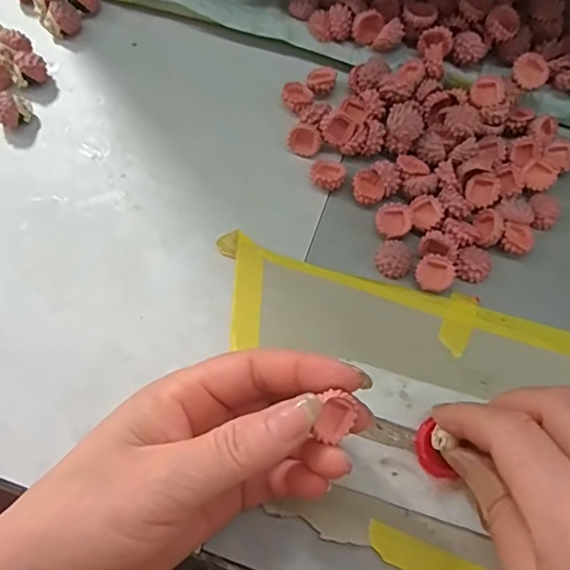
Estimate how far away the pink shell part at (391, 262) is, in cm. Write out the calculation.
Endpoints: (394, 239), (394, 280)
Real size ≈ 2.2 cm
Apparent size = 280 − 239 = 41 px
Focal length ≈ 530 px
Distance = focal length × real size / apparent size = 530 × 2.2 / 41 = 28.4 cm
